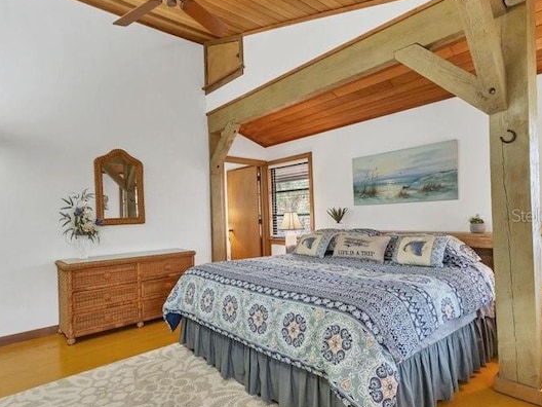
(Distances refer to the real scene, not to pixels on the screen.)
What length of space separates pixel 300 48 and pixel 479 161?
7.01 ft

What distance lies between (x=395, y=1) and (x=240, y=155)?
3.38 meters

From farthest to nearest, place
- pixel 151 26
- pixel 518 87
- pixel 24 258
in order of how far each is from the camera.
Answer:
pixel 151 26
pixel 24 258
pixel 518 87

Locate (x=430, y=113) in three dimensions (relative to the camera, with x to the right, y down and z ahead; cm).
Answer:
(176, -99, 388)

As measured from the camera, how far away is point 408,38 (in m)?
2.68

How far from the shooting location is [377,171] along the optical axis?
14.2 ft

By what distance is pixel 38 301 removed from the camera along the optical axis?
139 inches

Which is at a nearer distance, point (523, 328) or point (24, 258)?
point (523, 328)

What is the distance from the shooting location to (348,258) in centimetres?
328

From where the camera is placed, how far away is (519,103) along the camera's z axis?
2163mm

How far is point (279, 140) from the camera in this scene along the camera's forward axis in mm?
5607

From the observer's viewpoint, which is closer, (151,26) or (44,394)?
(44,394)

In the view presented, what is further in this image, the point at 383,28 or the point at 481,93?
the point at 383,28

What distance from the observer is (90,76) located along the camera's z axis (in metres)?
3.98

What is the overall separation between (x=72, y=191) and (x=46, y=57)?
1460 millimetres

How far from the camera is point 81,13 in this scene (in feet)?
12.8

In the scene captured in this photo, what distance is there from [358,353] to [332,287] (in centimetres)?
55

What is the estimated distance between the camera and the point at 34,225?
352 cm

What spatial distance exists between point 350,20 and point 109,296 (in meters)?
3.57

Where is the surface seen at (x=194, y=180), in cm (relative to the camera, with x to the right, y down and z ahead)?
(-110, -33, 490)

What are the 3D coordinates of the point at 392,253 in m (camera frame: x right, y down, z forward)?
(1.11, 0.46, 3.14)

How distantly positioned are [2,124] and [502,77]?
4.26m

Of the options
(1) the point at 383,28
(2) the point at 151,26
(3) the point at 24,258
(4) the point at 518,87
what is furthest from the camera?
(2) the point at 151,26
